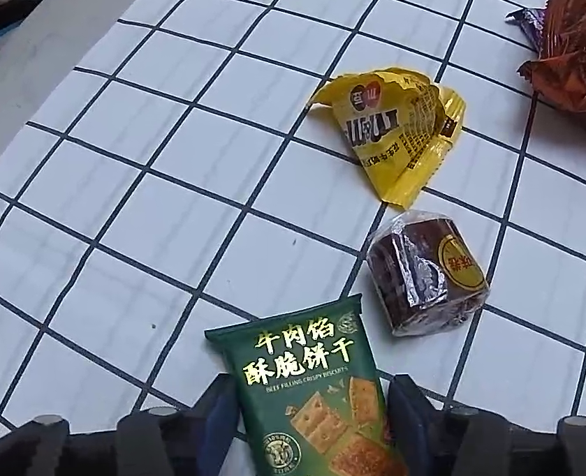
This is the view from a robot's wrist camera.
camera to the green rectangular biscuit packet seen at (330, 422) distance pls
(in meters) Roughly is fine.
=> 0.14 m.
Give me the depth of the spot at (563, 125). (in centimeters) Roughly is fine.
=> 22 cm.
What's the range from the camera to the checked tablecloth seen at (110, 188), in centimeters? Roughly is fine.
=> 21 cm.
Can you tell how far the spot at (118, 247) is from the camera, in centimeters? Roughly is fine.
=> 20 cm.
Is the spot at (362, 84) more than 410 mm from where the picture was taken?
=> No.
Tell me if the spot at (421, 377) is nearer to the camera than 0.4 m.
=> Yes.
